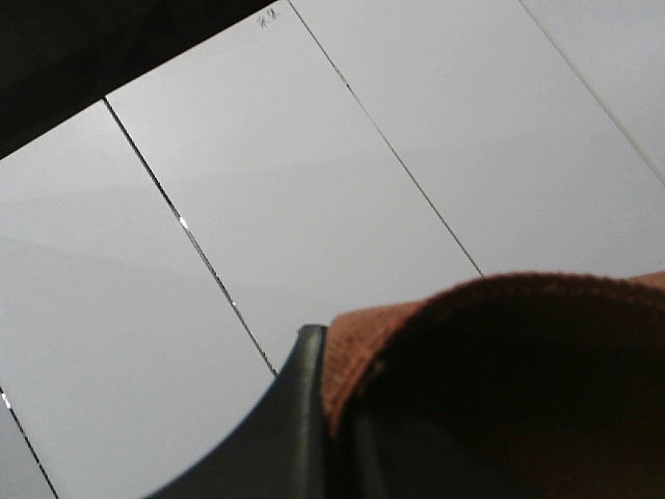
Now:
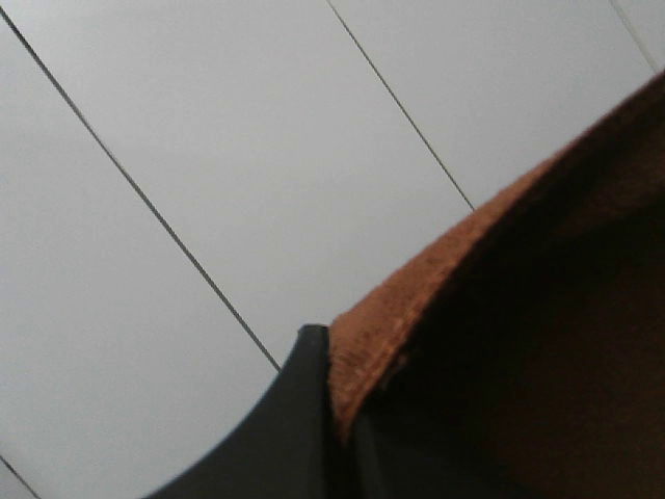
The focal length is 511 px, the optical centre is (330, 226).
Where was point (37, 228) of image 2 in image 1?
[162, 353]
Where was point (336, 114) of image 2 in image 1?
[412, 265]
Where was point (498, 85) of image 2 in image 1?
[555, 245]
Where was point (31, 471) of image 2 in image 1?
out of view
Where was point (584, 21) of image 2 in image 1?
[631, 192]
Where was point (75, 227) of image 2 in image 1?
[192, 353]
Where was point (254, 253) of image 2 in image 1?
hidden
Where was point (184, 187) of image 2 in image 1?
[282, 323]
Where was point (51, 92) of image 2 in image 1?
[187, 242]
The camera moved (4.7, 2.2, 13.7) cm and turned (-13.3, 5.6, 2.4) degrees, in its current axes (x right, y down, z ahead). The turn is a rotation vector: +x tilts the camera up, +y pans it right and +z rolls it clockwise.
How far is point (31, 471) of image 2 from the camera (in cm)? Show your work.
Same point in image 1: out of view, so can't triangulate
Estimated depth ≈ 73.7 cm
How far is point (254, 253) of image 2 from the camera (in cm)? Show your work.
Same point in image 1: hidden, so can't triangulate
Estimated depth ≈ 78.3 cm
